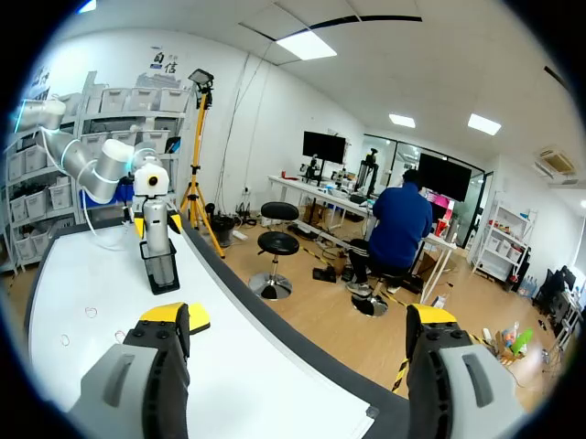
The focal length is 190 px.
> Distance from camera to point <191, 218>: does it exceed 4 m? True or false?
False.
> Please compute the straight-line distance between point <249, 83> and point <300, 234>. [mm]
2498 mm.
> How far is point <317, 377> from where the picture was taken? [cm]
24.3 cm.
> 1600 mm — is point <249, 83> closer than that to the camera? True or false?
False.
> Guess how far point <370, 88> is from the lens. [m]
2.643 m.
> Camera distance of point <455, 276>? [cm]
232.8 cm.
